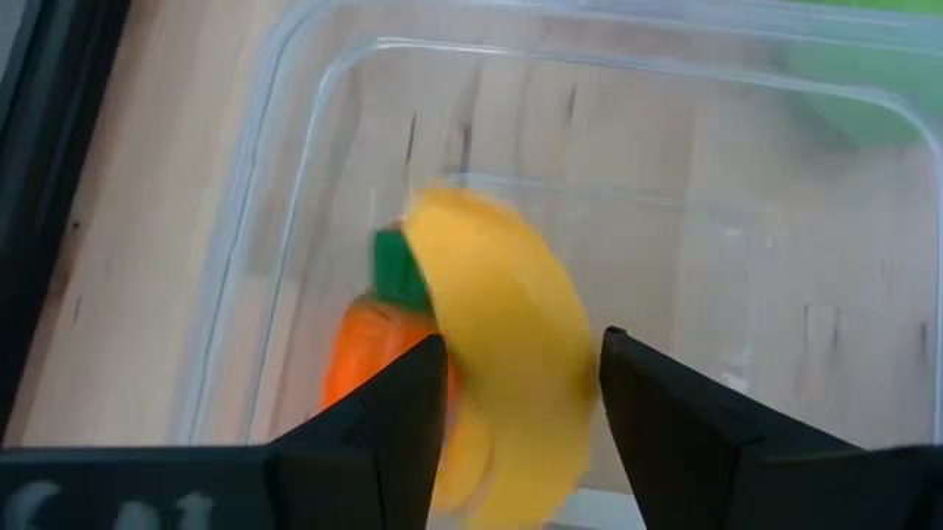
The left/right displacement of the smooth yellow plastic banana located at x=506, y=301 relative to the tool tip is 0.5 cm left.
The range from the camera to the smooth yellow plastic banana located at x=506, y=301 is 7.8 cm.
